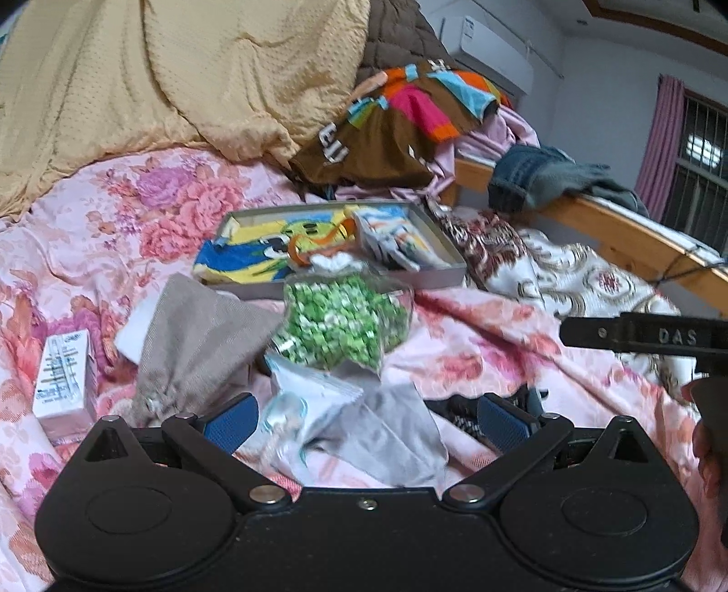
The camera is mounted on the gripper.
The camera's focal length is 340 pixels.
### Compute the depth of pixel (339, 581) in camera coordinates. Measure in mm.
39 millimetres.

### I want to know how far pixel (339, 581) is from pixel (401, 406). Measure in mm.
234 millimetres.

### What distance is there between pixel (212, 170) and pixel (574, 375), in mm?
765 millimetres.

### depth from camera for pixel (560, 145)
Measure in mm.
2335 millimetres.

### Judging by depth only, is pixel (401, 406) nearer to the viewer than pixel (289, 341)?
Yep.

